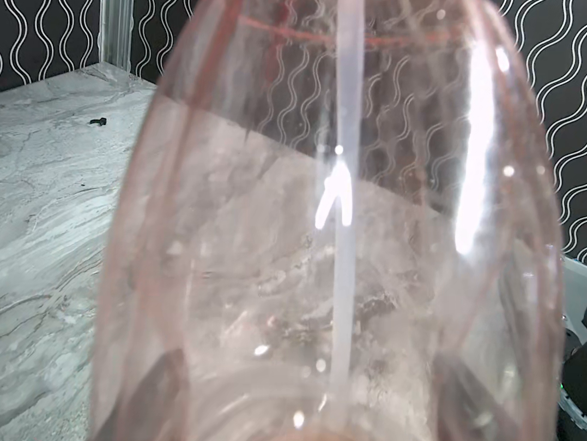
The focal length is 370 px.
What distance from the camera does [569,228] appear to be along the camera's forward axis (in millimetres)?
600

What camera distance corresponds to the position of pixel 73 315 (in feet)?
1.003

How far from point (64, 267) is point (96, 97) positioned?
292mm

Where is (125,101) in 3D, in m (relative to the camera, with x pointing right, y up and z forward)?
(-0.249, 0.168, 0.541)

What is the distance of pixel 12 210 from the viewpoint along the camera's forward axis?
13.90 inches

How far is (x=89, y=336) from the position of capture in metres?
0.299

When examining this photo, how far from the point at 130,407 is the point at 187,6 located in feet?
2.053

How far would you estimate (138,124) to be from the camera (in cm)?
51.0

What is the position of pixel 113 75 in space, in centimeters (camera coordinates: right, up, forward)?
(-29.1, 22.3, 58.6)

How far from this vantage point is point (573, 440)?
67 mm

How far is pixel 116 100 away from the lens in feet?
1.752

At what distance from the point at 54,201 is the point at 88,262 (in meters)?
0.084

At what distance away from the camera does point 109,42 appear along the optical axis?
61.1 cm

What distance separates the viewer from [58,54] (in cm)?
53.2

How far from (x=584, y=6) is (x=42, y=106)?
28.14 inches

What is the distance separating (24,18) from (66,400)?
0.448m

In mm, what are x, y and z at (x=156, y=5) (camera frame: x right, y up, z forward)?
(-231, 340, 591)
